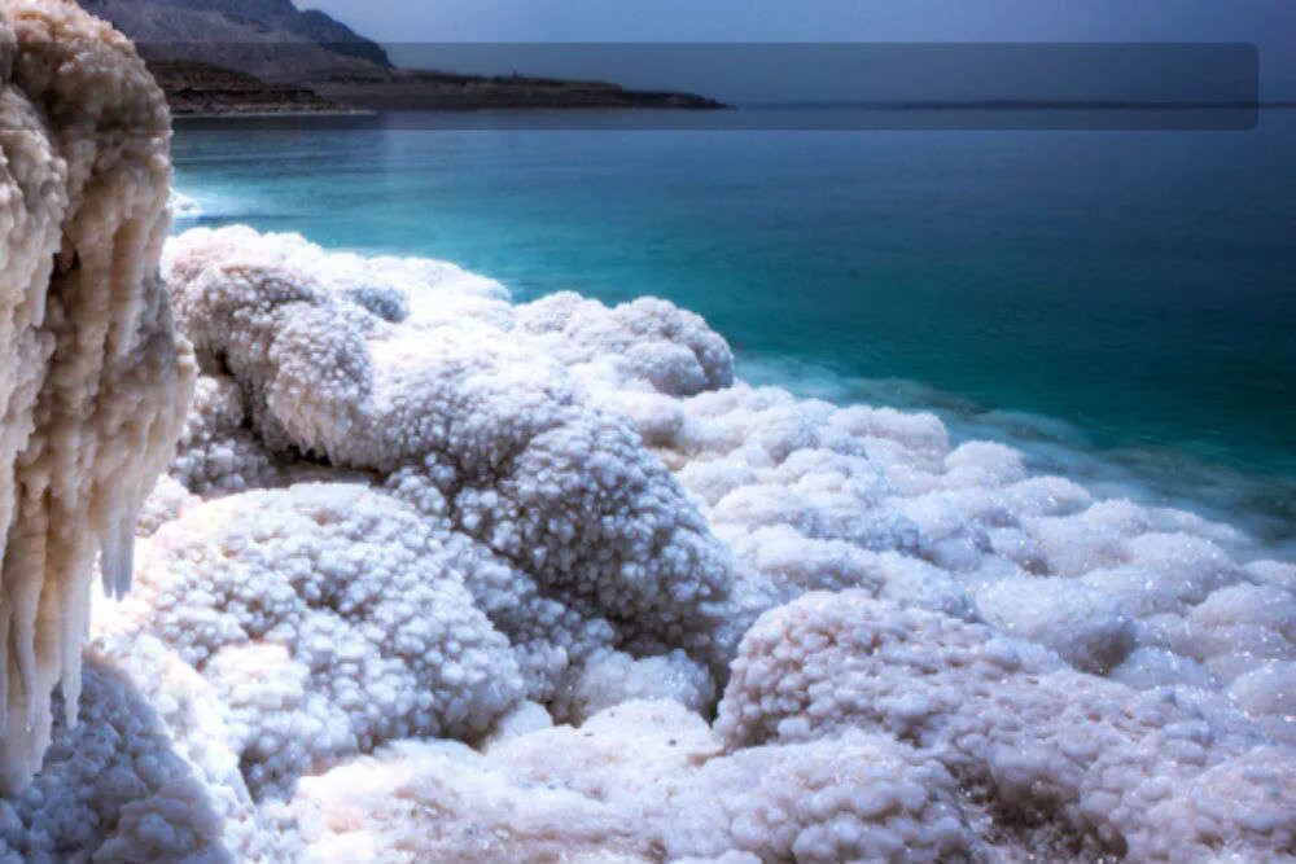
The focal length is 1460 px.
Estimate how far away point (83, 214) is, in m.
1.707
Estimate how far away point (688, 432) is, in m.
4.276
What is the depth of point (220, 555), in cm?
263.4
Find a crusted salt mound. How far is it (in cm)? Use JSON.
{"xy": [460, 432], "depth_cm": 318.4}
